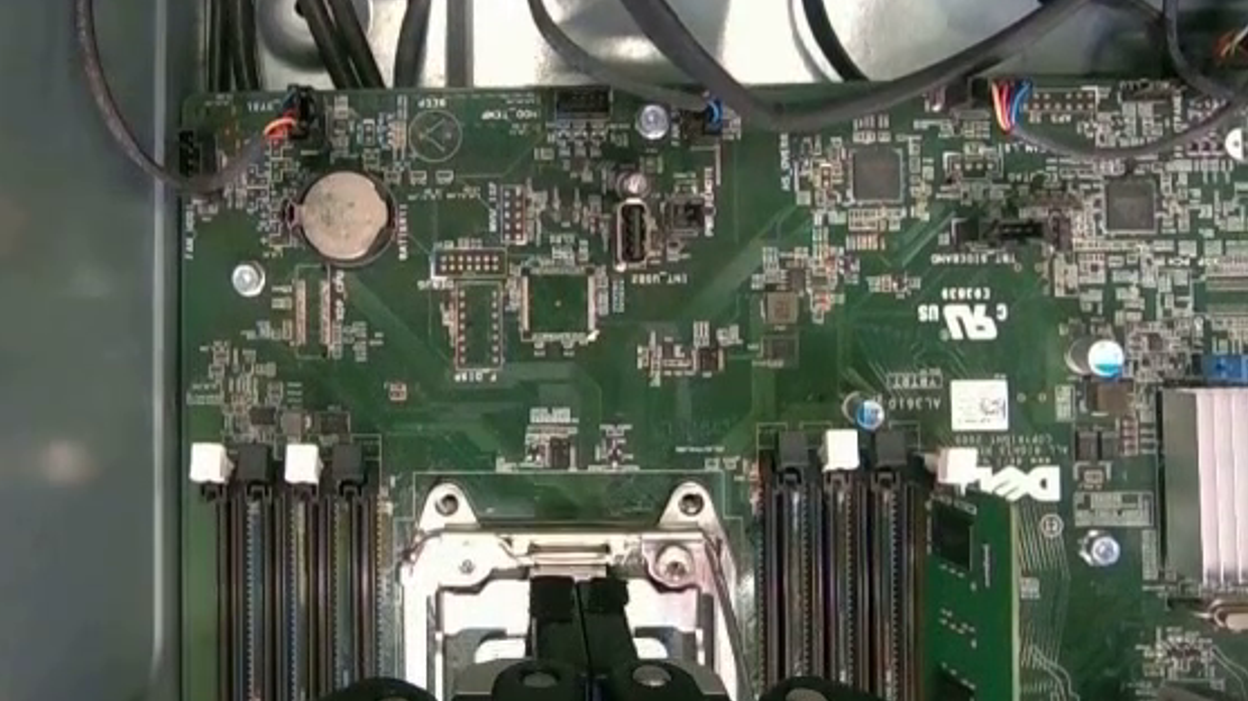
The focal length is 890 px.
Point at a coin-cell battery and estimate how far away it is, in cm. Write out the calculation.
Location: (349, 214)
Edges: (311, 248), (382, 184)
Size in the image = √((382 - 311)² + (248 - 184)²) = 96 px
Actual size ≈ 2.2 cm
Distance = focal length × actual size / size in the image = 890 × 2.2 / 96 = 20.4 cm
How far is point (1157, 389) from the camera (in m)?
0.202
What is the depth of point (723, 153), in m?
0.207
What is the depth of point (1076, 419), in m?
0.202
